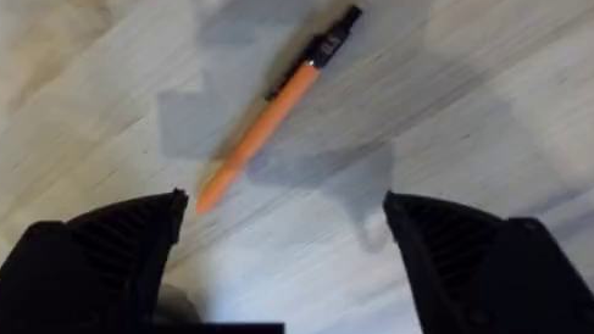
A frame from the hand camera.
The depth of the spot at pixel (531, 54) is 8.9 inches.
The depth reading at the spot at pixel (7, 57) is 9.5 inches.
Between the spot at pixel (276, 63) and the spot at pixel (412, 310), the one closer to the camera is the spot at pixel (276, 63).
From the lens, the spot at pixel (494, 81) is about 9.1 inches away.
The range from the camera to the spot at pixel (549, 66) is 8.9 inches.
